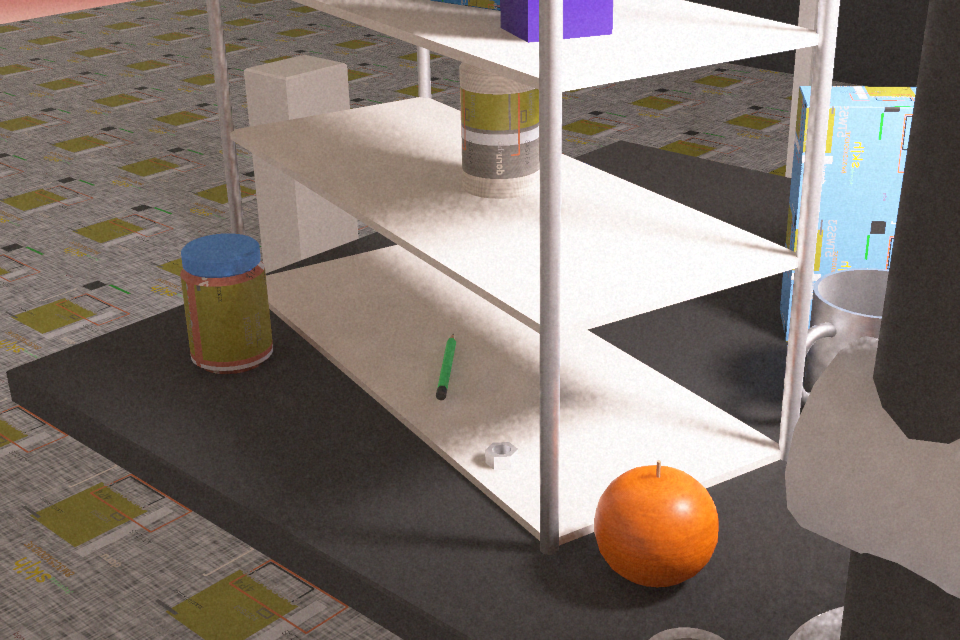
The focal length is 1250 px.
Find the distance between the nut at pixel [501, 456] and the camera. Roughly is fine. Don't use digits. Eighty-three centimetres
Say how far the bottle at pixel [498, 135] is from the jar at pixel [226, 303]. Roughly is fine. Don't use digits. Twenty-five centimetres
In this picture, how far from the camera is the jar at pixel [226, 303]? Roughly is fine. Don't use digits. Ninety-six centimetres
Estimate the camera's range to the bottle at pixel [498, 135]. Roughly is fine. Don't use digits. Eighty-nine centimetres
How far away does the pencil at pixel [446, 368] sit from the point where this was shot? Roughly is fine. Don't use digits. Ninety-six centimetres
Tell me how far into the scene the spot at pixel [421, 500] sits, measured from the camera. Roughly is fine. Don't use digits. Eighty-two centimetres
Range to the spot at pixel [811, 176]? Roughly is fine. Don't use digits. Seventy-seven centimetres
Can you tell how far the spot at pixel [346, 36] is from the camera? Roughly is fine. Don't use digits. Four hundred ninety-nine centimetres
